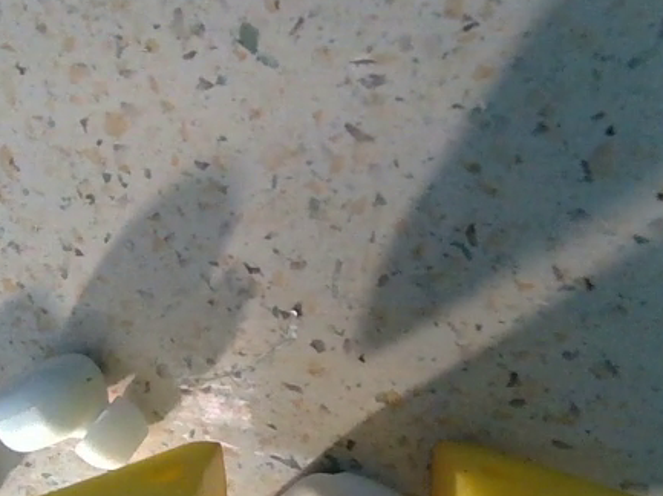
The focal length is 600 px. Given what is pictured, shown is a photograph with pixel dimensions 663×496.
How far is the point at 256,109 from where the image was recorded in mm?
88

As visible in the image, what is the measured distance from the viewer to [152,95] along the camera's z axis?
0.093 m

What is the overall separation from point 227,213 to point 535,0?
0.171 feet

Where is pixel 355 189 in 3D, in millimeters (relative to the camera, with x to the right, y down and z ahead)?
(3, -8, 87)

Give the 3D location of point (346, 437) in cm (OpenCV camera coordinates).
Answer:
(0.2, 3.1, 9.7)

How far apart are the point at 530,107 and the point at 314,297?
41 millimetres

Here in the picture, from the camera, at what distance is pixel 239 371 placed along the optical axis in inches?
3.93

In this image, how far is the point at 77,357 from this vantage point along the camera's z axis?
4.05 inches

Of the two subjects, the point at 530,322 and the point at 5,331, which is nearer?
the point at 530,322

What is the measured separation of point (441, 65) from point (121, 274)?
0.206 feet

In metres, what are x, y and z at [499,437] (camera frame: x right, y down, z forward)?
(0.025, 0.028, 0.089)

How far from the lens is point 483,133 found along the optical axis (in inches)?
3.15

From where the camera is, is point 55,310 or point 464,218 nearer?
point 464,218

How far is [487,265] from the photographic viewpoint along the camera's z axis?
0.084 meters

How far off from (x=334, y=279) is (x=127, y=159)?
39mm

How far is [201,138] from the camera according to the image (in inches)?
3.62

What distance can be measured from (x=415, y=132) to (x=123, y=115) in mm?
47

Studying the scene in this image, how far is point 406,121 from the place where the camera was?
0.082 metres

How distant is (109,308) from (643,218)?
0.085 metres

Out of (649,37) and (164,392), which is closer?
(649,37)

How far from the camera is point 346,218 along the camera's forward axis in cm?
8.8
